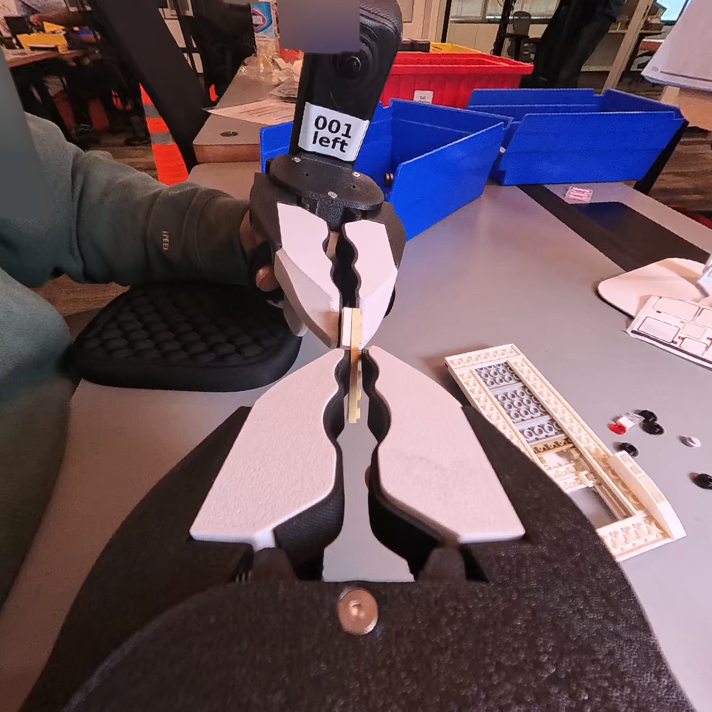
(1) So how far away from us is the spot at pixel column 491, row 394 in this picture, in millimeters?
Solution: 246
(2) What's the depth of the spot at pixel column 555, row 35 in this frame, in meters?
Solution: 2.766
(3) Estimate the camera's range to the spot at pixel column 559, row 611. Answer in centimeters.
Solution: 5.1
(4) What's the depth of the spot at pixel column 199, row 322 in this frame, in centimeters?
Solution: 29.4
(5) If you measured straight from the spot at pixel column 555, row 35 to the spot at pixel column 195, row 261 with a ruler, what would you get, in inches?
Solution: 150.0
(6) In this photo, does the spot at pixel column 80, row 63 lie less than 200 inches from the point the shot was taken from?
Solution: yes
